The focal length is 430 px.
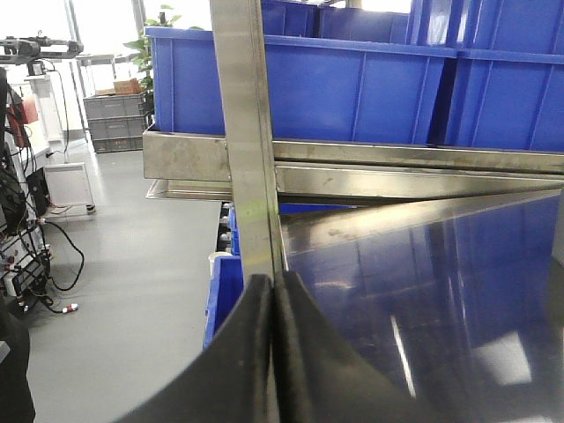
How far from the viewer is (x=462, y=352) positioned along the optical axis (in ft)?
1.029

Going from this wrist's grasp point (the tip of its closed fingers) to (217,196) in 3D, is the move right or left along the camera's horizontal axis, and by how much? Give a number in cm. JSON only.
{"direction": "left", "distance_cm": 8.6}

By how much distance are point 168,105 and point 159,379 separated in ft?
3.526

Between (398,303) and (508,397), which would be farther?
(398,303)

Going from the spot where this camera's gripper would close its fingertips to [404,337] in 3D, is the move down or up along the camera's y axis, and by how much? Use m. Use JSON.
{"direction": "down", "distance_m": 0.080}

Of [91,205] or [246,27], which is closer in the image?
[246,27]

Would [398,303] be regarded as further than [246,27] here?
No

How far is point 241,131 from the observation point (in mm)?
624

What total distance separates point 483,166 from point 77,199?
2732 mm

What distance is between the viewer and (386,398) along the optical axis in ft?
0.212

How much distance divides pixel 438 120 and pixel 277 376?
0.764 meters

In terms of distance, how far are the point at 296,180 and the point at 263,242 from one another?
0.364ft

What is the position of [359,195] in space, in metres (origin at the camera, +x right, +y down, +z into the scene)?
(0.131, 0.005, 0.651)

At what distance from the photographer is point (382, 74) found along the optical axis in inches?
26.76

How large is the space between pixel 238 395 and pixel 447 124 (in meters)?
0.788

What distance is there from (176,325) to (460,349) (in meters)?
1.531

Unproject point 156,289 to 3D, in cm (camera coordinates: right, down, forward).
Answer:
(-51.7, 43.6, 196.1)

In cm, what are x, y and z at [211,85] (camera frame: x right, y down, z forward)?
(-9.4, -16.4, 67.3)

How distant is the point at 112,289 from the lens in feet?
6.510

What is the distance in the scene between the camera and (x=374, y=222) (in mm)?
580

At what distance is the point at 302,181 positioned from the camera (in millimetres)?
644

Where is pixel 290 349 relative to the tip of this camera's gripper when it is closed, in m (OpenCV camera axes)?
(0.003, 0.000, -0.036)

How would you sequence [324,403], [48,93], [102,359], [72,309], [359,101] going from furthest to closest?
[48,93]
[72,309]
[102,359]
[359,101]
[324,403]

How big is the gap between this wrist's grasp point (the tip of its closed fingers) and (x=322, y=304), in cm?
28.0

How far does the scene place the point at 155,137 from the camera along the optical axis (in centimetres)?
64.6

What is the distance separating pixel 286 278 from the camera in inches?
4.36

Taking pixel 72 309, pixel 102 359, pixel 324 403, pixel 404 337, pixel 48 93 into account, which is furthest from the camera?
pixel 48 93
